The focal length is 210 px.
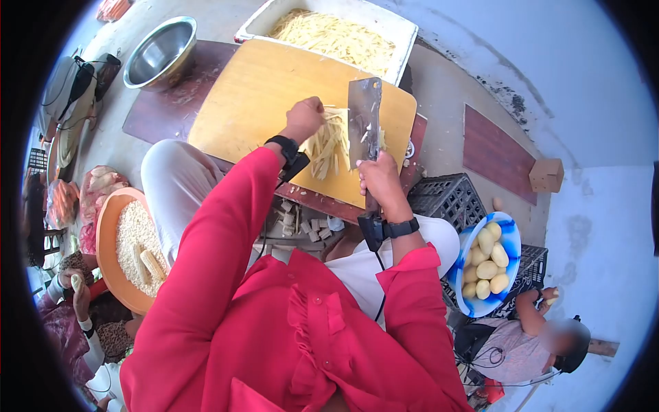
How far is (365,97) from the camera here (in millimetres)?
364

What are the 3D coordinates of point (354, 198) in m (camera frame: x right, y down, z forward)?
(0.020, -0.031, 0.548)

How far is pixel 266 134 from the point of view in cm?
51.5

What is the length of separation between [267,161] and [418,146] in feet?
1.534

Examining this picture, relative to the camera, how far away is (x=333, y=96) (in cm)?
54.7

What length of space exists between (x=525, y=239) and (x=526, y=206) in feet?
0.820

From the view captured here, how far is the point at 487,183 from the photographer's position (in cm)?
102.0

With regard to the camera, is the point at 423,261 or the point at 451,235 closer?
the point at 423,261

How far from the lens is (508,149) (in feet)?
3.506

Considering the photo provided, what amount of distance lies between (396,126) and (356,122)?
211 mm

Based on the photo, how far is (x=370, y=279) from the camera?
1.388ft

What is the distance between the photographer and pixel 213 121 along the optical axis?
450mm

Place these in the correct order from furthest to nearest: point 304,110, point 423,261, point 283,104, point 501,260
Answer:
point 501,260
point 283,104
point 304,110
point 423,261

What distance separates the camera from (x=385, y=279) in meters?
0.370

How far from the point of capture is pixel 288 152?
0.356m

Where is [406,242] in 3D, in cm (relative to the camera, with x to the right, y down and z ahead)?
(10.1, 5.5, 34.9)

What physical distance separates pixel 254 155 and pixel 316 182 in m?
0.233

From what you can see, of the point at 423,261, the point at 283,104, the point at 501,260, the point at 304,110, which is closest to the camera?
the point at 423,261

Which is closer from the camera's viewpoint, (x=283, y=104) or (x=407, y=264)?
(x=407, y=264)

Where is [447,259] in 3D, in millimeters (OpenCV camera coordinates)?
(212, 104, 401)

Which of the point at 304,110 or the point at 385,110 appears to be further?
the point at 385,110

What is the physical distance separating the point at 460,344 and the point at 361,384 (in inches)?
35.24

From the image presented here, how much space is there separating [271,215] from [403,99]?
61.3cm
